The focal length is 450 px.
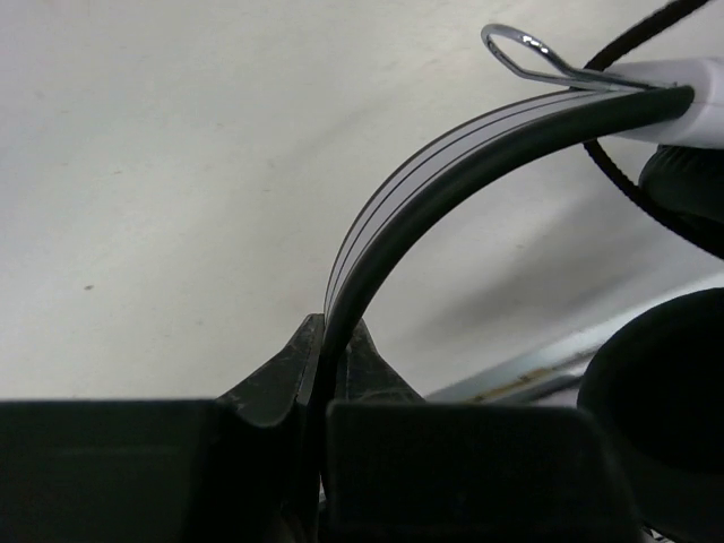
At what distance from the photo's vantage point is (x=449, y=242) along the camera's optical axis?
29.9 cm

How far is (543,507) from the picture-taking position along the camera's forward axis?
0.030m

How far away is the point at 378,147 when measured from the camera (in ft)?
0.956

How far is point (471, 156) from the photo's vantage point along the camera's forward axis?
0.309 feet

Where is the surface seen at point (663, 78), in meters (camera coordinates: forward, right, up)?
(0.099, 0.070, 0.044)

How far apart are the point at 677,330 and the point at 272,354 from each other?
268 mm

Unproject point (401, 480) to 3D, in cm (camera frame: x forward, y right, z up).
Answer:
(3.1, 0.3, -1.4)

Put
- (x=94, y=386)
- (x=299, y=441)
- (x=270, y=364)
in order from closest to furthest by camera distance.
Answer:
(x=299, y=441), (x=270, y=364), (x=94, y=386)

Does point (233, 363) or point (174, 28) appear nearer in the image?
point (174, 28)

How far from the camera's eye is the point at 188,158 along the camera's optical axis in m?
0.322

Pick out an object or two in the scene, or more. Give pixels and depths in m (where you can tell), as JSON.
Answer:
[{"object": "thin black headband", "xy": [453, 158]}, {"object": "padded cup", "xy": [668, 373], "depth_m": 0.169}]

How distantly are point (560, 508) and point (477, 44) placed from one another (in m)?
0.284

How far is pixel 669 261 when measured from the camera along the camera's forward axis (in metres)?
0.273

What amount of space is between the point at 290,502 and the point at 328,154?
26.0cm

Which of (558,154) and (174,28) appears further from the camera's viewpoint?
(174,28)

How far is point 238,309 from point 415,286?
14.1 cm

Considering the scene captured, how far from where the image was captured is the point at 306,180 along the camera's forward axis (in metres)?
0.308

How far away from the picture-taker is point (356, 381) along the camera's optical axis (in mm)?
89
